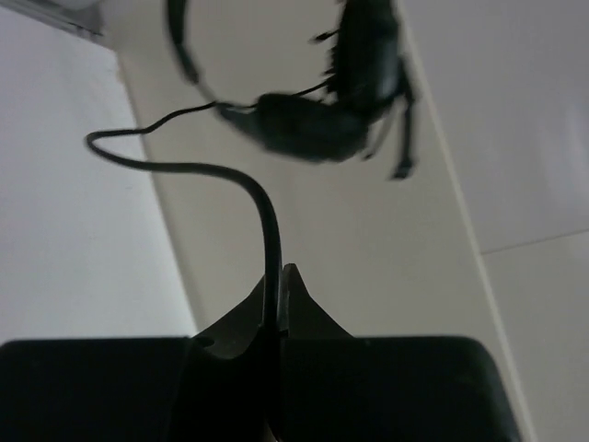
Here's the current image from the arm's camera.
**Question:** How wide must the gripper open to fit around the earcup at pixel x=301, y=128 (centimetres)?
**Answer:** 4.3 centimetres.

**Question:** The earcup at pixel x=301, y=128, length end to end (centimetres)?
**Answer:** 8.4 centimetres.

